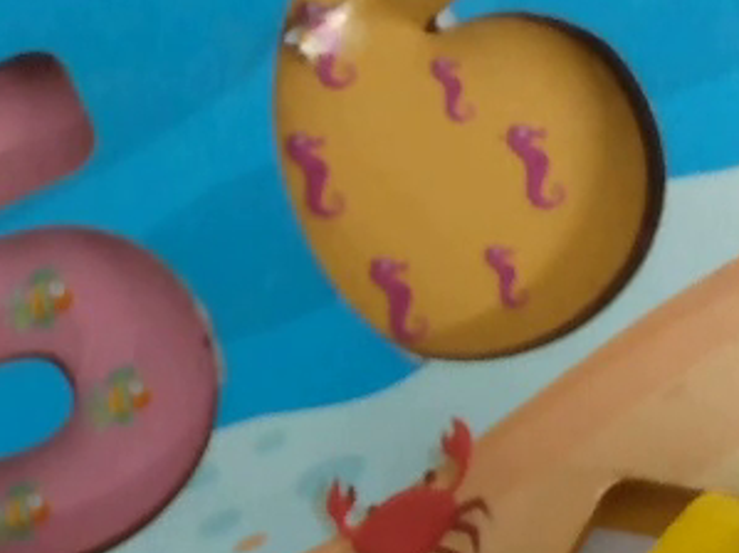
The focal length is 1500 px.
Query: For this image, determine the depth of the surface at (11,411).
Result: 111 mm
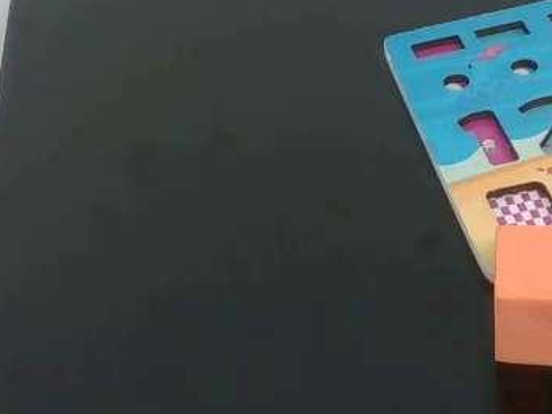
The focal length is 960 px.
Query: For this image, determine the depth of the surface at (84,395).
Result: 347 mm
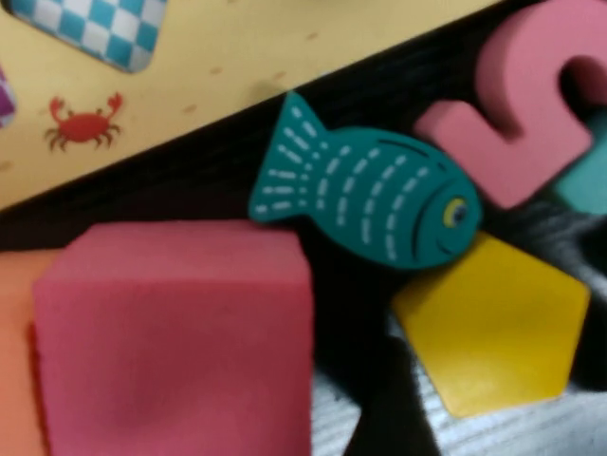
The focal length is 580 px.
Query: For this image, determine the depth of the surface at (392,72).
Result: 106 mm
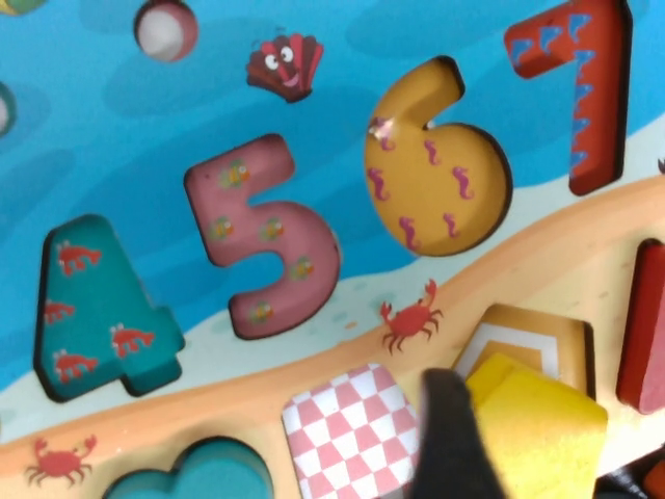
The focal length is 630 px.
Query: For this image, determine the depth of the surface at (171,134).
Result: 118 mm
